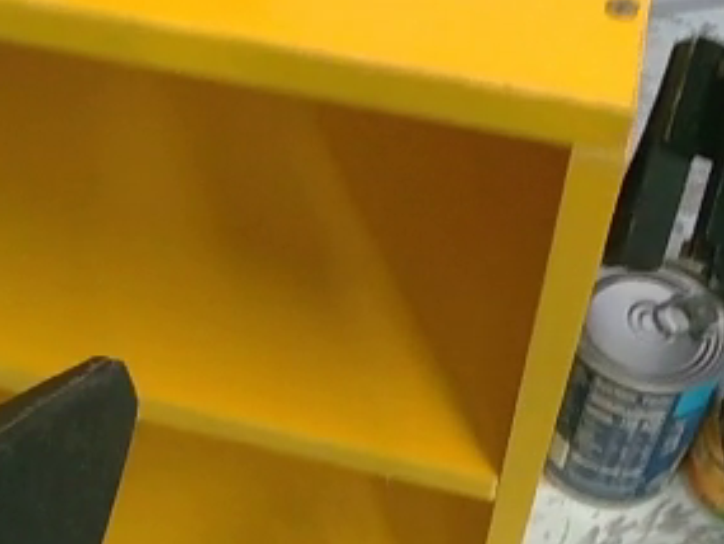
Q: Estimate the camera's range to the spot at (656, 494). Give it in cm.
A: Roughly 52.4 centimetres from the viewpoint.
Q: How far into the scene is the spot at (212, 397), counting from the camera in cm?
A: Somewhere near 33.6 centimetres.
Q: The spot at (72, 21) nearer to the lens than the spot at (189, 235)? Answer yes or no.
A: yes
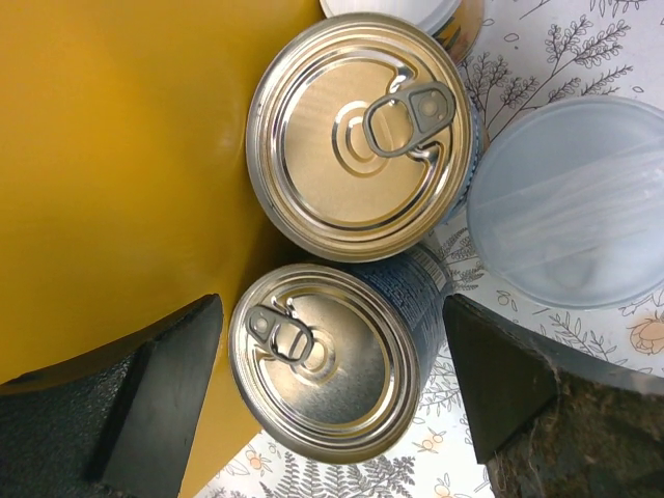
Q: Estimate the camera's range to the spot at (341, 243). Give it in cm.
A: Roughly 15.3 centimetres from the viewpoint.
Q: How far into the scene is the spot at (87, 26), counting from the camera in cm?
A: Somewhere near 9.4 centimetres.
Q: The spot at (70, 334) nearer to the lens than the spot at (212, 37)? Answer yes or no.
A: yes
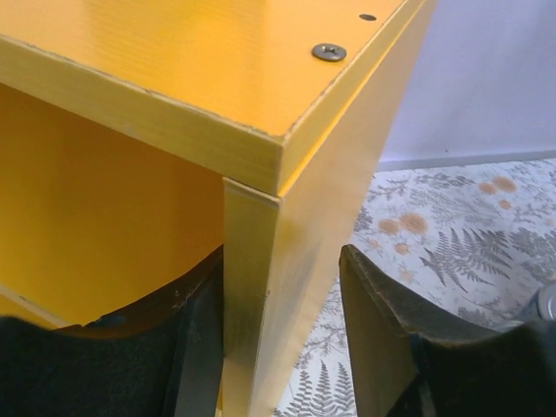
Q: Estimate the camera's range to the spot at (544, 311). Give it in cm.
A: Roughly 32.6 centimetres from the viewpoint.
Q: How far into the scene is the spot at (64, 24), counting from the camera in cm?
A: Somewhere near 9.8 centimetres.
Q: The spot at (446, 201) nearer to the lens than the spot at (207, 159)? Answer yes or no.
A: no
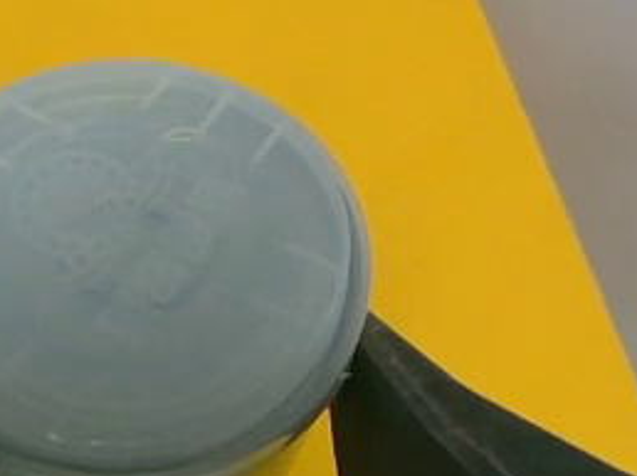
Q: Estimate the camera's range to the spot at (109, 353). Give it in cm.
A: Roughly 11.4 centimetres from the viewpoint.
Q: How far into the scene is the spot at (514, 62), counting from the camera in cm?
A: Somewhere near 48.4 centimetres.
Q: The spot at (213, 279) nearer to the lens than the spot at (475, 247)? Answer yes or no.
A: yes
